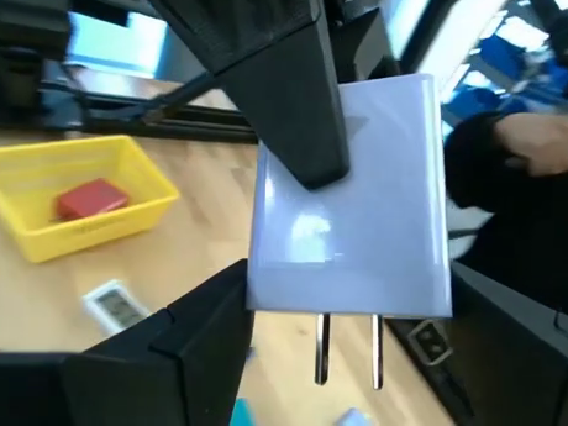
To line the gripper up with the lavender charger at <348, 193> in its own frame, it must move 1.1 inches up.
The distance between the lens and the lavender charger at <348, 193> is 3.6 inches.
